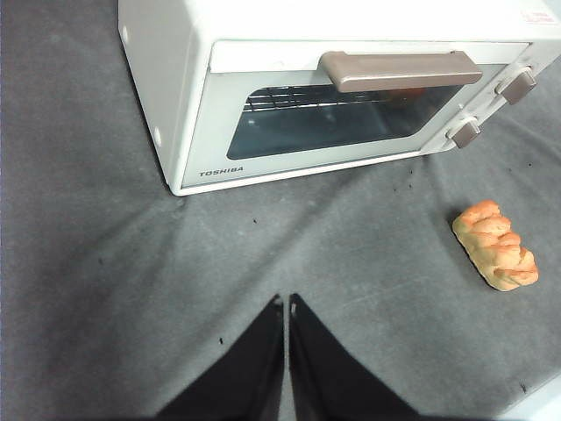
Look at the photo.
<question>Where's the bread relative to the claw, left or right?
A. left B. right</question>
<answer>B.</answer>
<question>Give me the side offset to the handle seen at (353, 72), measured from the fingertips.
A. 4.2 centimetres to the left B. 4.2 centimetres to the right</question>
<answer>B.</answer>
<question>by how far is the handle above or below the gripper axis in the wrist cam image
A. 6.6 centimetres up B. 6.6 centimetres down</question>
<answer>A.</answer>
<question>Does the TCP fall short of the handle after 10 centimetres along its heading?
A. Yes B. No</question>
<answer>A.</answer>
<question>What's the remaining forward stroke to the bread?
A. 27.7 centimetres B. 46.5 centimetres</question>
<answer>A.</answer>
